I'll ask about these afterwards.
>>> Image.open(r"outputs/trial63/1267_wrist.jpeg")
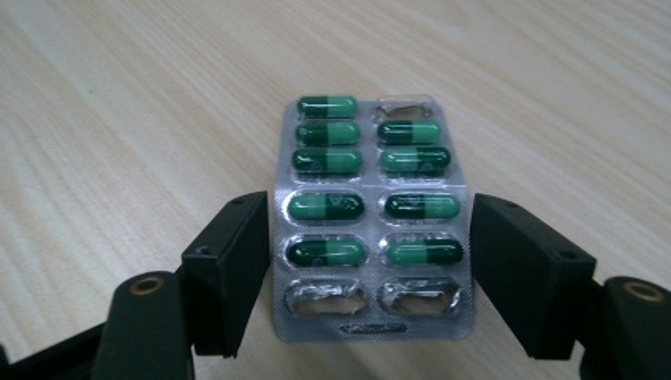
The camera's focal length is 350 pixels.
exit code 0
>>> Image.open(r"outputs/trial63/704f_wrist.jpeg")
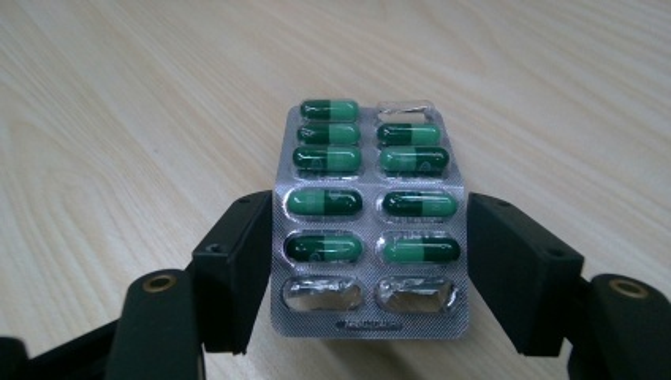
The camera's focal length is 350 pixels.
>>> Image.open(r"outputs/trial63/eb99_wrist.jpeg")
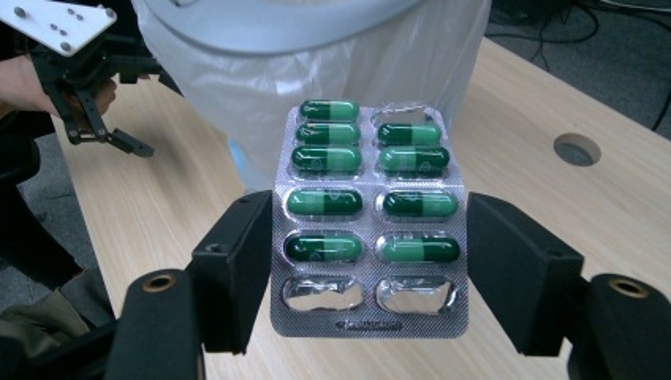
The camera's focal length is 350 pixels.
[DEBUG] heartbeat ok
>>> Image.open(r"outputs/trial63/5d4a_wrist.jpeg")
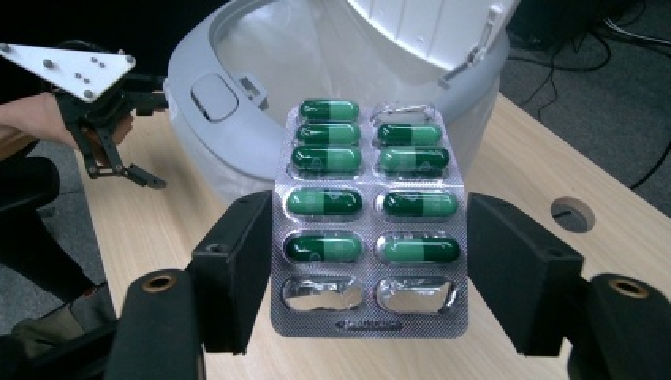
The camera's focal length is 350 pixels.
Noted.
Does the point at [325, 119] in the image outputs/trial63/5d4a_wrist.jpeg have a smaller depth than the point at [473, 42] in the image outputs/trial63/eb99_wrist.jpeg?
yes
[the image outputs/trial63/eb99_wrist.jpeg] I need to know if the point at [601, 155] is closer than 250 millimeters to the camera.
no
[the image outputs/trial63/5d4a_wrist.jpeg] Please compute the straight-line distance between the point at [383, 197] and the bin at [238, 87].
approximately 148 millimeters
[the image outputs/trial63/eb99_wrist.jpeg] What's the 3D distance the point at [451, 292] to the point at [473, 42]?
approximately 224 millimeters
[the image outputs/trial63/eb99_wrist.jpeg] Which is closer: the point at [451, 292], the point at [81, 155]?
the point at [451, 292]
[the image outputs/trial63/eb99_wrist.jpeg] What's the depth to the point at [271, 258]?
approximately 88 millimeters
